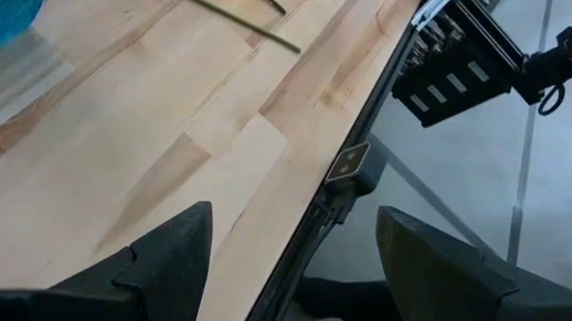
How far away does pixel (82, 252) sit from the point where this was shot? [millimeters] Pixel (82, 252) lies at roughly 234 millimeters from the camera.
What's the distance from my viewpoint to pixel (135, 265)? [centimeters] From the lens, pixel (135, 265) is about 6.6 centimeters away.
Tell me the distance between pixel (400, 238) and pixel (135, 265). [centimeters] The direct distance between pixel (400, 238) and pixel (135, 265) works out to 6.4 centimeters.
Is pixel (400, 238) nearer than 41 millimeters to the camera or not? No.
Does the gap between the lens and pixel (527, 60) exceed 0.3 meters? Yes.
